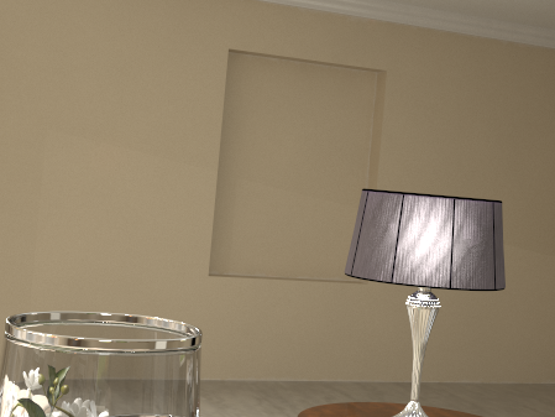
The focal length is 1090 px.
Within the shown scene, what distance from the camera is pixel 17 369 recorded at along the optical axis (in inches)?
49.7

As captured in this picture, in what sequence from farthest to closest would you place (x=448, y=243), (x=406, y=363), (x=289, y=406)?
(x=406, y=363)
(x=289, y=406)
(x=448, y=243)

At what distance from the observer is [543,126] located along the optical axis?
7.19 metres

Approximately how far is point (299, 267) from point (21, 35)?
2.15m

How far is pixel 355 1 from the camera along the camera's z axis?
666 cm

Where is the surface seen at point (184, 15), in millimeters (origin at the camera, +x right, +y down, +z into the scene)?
(-531, -1111, 6334)

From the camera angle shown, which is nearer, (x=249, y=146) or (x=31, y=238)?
(x=31, y=238)

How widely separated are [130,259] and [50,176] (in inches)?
25.5

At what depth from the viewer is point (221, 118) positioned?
6443 mm

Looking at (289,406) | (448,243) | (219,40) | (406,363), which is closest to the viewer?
(448,243)

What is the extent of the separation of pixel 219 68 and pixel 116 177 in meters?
0.87

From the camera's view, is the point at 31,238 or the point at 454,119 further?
the point at 454,119

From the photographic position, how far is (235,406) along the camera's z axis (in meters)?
5.80

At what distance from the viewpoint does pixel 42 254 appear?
6.14 metres

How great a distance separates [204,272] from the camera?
6.46m

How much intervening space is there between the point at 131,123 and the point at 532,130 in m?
2.67

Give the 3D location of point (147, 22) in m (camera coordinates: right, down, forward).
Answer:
(-0.73, -1.05, 6.27)

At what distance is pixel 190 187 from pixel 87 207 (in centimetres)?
60

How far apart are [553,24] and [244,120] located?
82.8 inches

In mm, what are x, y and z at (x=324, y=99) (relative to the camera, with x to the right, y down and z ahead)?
(294, -679, 6808)

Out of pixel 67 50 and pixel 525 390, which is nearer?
pixel 67 50

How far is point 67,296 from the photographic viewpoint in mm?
6198

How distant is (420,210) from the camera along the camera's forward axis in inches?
118
